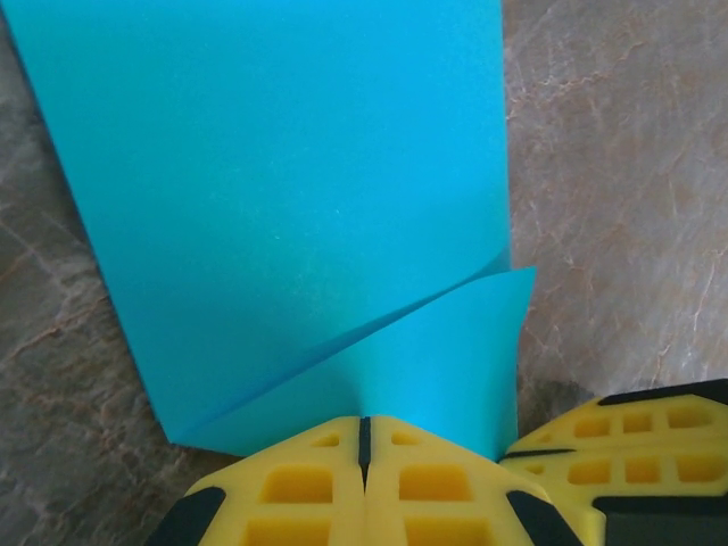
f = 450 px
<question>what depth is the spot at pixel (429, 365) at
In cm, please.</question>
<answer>10.7</answer>
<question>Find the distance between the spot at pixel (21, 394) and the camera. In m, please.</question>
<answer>0.062</answer>
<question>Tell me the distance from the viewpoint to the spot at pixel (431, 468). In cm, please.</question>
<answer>7.0</answer>
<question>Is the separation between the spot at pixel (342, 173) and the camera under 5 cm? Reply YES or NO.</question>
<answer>NO</answer>
